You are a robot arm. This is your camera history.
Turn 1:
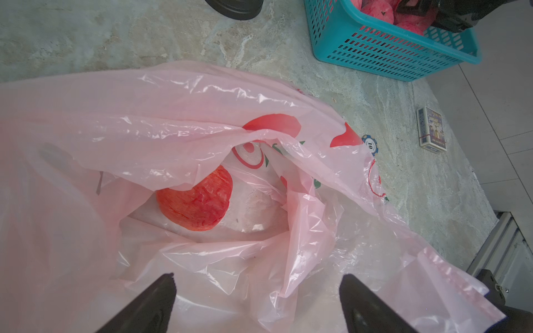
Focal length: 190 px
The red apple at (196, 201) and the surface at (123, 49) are 0.207 m apart.
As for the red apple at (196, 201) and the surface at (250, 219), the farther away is the surface at (250, 219).
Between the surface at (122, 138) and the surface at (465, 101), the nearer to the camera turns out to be the surface at (122, 138).
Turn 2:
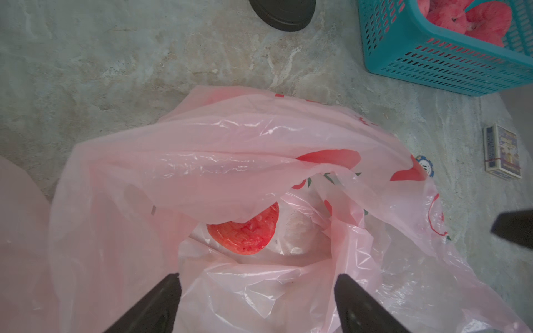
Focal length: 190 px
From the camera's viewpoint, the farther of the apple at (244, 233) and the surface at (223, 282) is the surface at (223, 282).
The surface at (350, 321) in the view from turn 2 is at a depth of 0.079 m.
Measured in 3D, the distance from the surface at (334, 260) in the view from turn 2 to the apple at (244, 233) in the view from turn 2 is 0.111 m.
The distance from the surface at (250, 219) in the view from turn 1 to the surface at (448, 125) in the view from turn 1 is 0.562 m.
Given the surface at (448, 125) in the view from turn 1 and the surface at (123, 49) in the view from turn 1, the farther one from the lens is the surface at (448, 125) in the view from turn 1.
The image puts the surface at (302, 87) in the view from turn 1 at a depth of 0.317 m.
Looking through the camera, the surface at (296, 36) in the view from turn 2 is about 0.293 m away.
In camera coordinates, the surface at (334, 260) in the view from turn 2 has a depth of 0.204 m.
